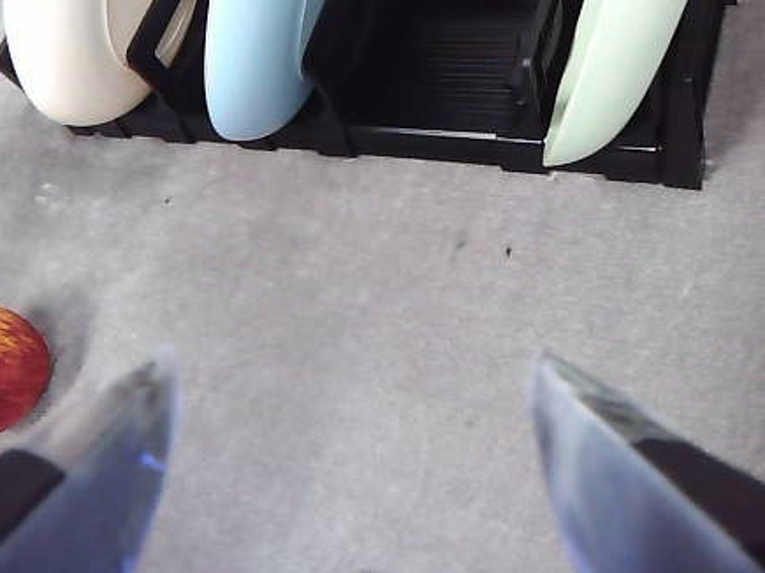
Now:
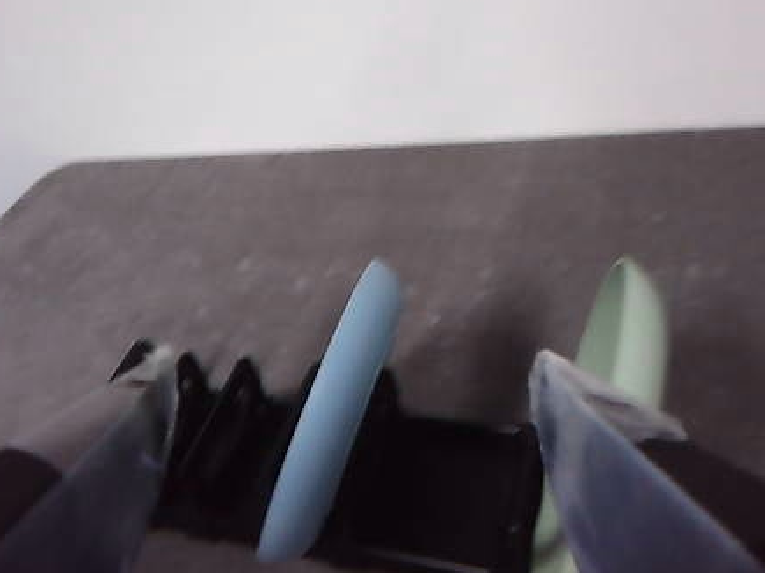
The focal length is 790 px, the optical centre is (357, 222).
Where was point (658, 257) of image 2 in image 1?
out of view
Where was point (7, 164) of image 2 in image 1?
out of view
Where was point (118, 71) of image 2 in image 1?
out of view
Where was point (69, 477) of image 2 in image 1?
on the gripper
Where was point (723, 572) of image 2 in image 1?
on the gripper
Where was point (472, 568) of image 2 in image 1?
[478, 133]
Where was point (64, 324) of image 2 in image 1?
out of view
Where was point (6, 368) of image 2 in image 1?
out of view
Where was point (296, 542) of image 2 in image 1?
[254, 105]
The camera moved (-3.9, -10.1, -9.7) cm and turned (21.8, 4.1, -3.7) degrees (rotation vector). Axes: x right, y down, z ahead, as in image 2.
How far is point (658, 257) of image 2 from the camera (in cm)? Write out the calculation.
In image 1: out of view, so can't triangulate
Depth: about 65.3 cm
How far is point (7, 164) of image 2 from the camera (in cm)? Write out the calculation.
In image 1: out of view, so can't triangulate
Depth: about 116.4 cm
